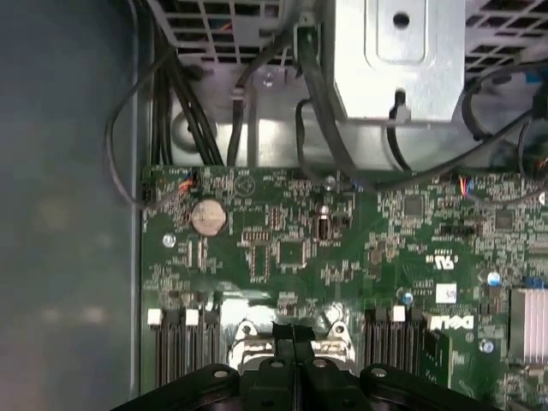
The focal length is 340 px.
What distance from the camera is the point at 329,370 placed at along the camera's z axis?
10.5 cm

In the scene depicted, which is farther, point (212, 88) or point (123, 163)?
point (212, 88)

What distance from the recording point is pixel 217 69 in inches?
8.46

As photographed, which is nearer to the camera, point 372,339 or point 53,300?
point 53,300

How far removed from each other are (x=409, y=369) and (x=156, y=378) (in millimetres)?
154

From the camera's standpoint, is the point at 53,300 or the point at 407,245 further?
the point at 407,245

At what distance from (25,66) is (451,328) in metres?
0.245

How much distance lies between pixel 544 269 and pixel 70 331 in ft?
0.864

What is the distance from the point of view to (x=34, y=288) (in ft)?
0.345

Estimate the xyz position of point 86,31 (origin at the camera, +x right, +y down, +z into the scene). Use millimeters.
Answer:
(-76, -73, 137)

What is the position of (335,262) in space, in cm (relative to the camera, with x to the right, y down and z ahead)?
(3.8, 3.2, 20.7)

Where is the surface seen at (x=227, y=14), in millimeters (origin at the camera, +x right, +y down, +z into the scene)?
(-21, -89, 153)

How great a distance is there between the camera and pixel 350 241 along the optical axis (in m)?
0.207

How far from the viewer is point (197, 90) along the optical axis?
218 mm

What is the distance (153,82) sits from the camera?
0.213 metres

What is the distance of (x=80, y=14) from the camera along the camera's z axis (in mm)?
131

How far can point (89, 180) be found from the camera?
14.2 centimetres

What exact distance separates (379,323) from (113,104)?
18.6 centimetres

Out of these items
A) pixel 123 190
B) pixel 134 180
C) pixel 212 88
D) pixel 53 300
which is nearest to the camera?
pixel 53 300

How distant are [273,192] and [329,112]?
0.080m

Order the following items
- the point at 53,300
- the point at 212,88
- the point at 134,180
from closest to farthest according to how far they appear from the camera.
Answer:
the point at 53,300, the point at 134,180, the point at 212,88

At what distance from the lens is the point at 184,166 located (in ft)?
0.662

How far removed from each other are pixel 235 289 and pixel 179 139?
0.333 feet
